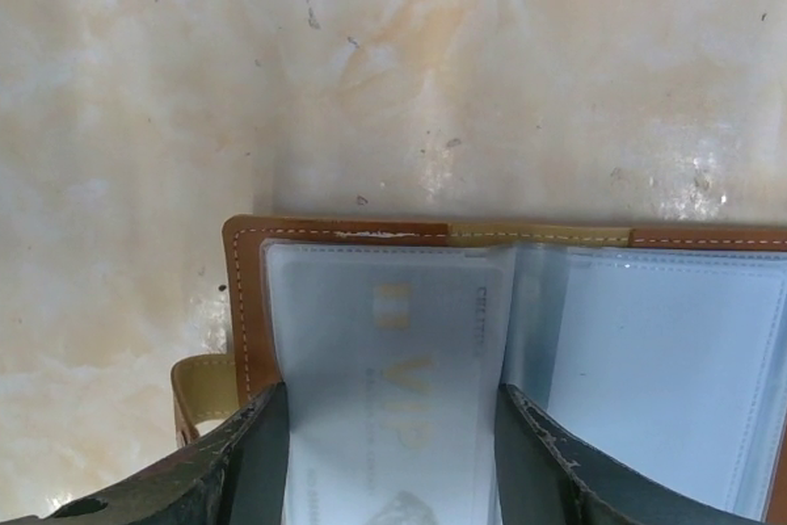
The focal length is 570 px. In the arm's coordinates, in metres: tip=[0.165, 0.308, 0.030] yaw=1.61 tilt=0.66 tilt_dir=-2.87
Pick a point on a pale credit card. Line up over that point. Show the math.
Pale credit card: at (388, 314)
Where the gripper would land: (396, 397)
Error right in the image ≈ -0.001 m
Error up in the image ≈ 0.022 m
Image right, in the arm's axes = (cos(yaw), sin(yaw)) = (cos(1.61), sin(1.61)) = (-0.039, 0.999)
Image up, in the arm's axes = (-sin(yaw), cos(yaw)) = (-0.999, -0.039)
Move = error right × image right + error up × image up = -0.001 × (-0.039, 0.999) + 0.022 × (-0.999, -0.039) = (-0.022, -0.002) m
New position = tip + move = (0.165, 0.308) + (-0.022, -0.002) = (0.143, 0.306) m
Length of the move = √((-0.022)² + (-0.002)²) = 0.022 m
Lined up to begin with (within 0.02 m)? 0.022 ≥ 0.02, so no
